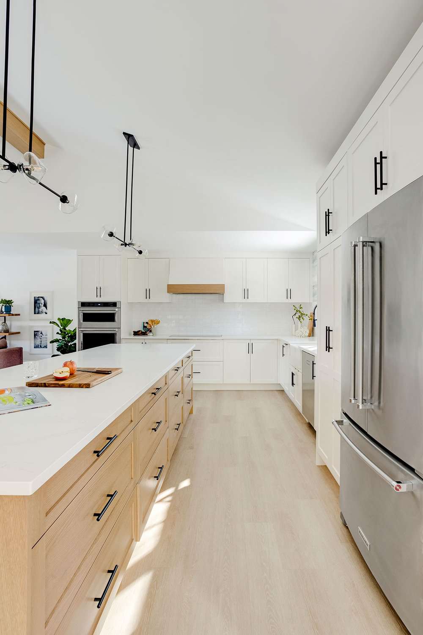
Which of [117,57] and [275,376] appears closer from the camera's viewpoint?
[117,57]

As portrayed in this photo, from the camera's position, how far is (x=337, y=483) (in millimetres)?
2576

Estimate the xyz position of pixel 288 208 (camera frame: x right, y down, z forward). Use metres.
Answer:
(0.89, -1.27, 4.11)

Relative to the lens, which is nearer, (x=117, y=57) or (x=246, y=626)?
(x=246, y=626)

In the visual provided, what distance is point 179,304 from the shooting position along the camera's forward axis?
618 cm

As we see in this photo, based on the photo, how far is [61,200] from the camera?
2381 mm

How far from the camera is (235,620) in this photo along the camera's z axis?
1.41 meters

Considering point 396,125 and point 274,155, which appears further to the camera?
point 274,155

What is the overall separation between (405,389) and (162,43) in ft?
7.66

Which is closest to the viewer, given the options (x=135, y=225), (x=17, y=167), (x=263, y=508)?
(x=17, y=167)

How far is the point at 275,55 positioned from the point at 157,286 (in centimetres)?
421

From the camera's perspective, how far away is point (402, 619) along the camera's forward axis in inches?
52.0

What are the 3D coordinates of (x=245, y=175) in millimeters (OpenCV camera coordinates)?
(359, -1492, 3719)

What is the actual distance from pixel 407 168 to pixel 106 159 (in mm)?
4253

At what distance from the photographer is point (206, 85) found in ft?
7.75

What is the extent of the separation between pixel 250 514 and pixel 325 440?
85 centimetres

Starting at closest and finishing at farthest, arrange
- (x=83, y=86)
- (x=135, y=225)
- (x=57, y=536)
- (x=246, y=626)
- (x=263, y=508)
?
(x=57, y=536) → (x=246, y=626) → (x=263, y=508) → (x=83, y=86) → (x=135, y=225)

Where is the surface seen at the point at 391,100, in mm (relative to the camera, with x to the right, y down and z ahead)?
(784, -942, 1536)

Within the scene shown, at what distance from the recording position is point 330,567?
5.58 feet

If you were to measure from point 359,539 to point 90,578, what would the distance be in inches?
50.3

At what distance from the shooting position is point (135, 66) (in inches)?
96.2

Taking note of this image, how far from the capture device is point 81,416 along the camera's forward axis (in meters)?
1.26

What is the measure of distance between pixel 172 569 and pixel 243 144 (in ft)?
9.91
